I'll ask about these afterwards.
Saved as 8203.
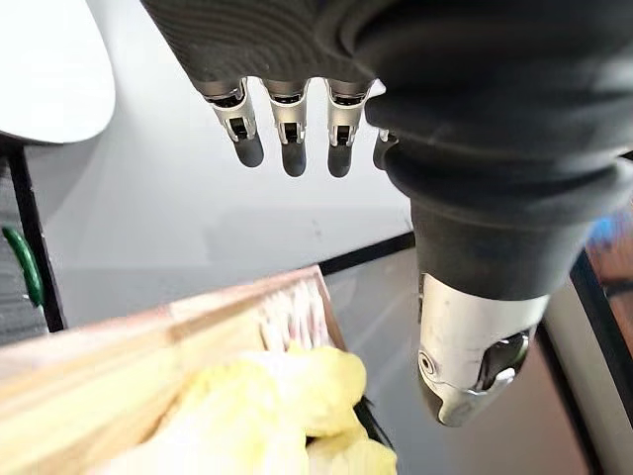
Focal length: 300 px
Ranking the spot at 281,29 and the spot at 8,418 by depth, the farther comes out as the spot at 8,418.
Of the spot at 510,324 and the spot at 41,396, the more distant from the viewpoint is the spot at 41,396.
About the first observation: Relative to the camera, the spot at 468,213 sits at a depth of 59 mm.
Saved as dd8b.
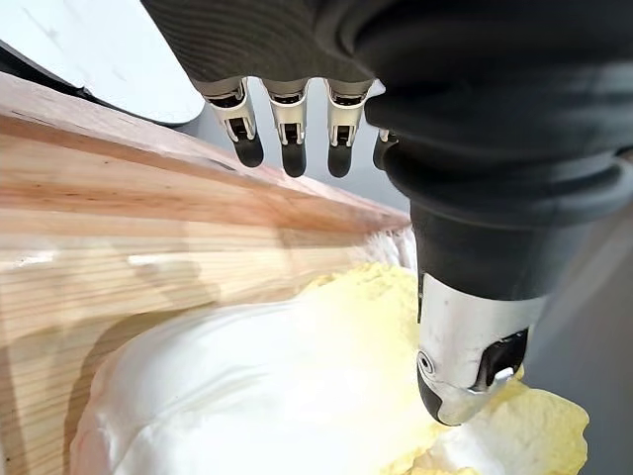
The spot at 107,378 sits 117 mm from the camera.
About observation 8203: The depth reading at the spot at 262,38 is 69 mm.
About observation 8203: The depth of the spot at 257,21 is 63 mm.
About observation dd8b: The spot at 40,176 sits 121 mm from the camera.
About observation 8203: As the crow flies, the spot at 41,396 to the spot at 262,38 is 186 mm.
